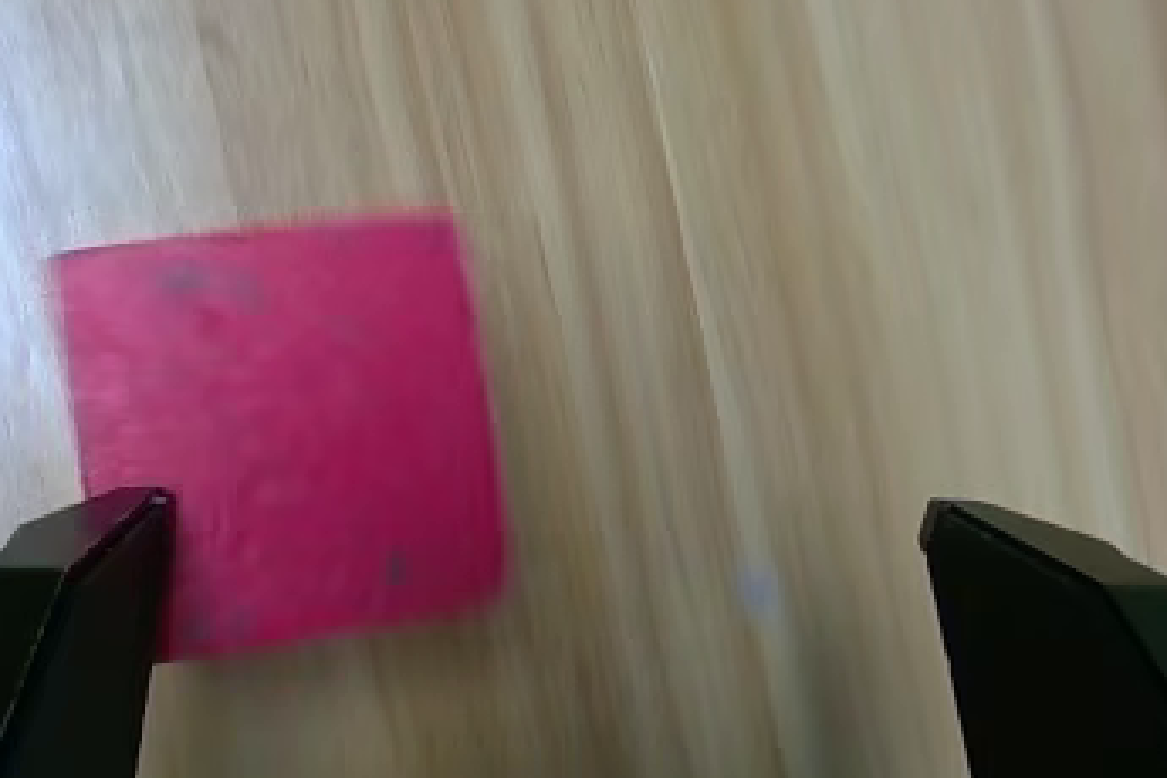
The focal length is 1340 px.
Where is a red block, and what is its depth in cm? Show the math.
Position in the image: (285, 377)
Edges: (255, 230), (313, 635)
Span in the image = √((313 - 255)² + (635 - 230)²) = 409 px
Real span ≈ 4.0 cm
Distance from the camera = focal length · real span / span in the image = 1340 · 4.0 / 409 = 13.1 cm
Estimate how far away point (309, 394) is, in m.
0.133
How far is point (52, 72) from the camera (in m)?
0.164
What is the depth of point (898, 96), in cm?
18.8
